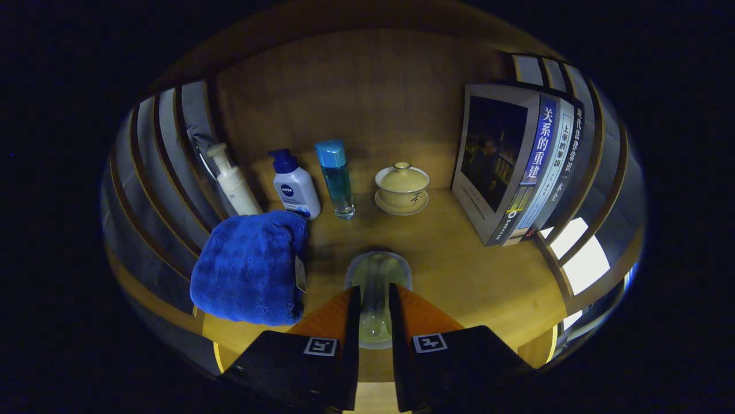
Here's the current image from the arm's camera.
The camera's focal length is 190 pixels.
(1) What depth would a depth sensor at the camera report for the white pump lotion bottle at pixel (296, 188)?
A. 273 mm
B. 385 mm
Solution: A. 273 mm
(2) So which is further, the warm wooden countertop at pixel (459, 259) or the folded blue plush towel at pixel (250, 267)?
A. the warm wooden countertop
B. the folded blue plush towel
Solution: A. the warm wooden countertop
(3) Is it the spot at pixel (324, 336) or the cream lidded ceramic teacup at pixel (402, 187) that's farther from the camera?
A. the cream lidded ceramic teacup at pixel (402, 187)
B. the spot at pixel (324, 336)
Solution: A. the cream lidded ceramic teacup at pixel (402, 187)
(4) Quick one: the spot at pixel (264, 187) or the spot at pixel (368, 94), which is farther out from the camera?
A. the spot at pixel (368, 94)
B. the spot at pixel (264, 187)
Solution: B. the spot at pixel (264, 187)
